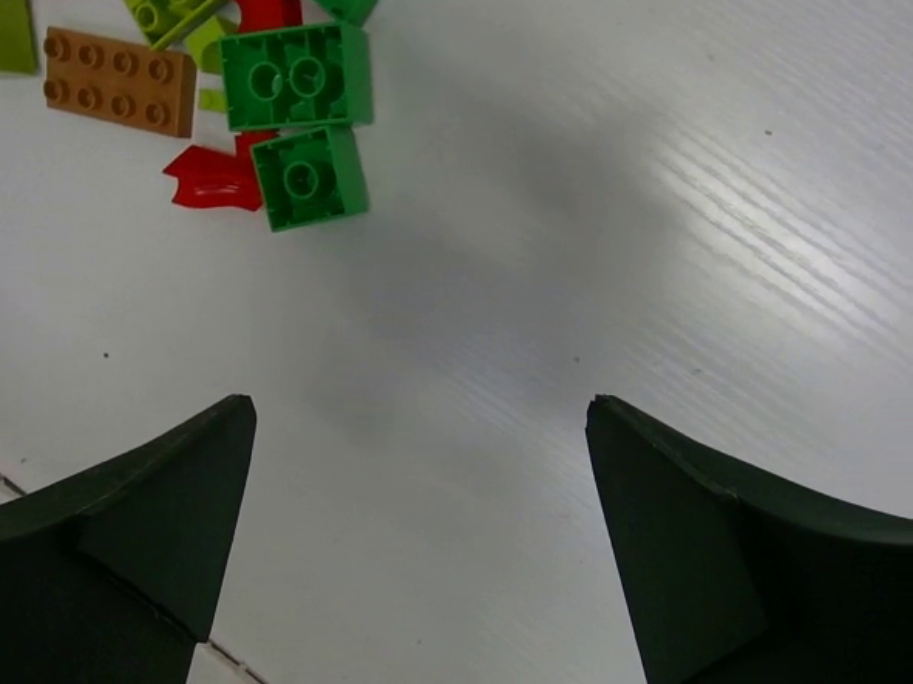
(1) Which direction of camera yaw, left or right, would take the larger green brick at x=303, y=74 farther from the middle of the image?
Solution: right
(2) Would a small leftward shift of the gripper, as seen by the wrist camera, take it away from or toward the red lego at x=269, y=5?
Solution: toward
